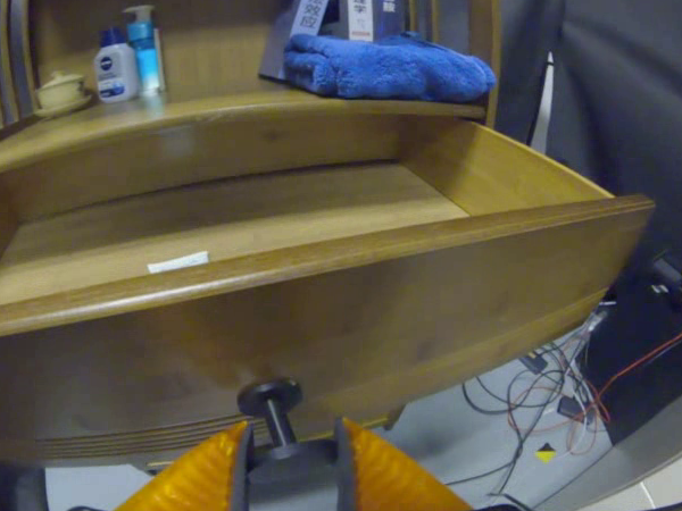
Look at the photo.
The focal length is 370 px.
Question: Please compare the blue pump bottle and point (x=319, y=50) and say which is nearer to the camera.
Answer: point (x=319, y=50)

Question: At which pixel can you see a folded blue towel, and how far away, in metres?
Answer: (x=389, y=67), 0.268 metres

Question: What's the depth to the lid @ (x=58, y=81)?
Answer: approximately 0.350 metres

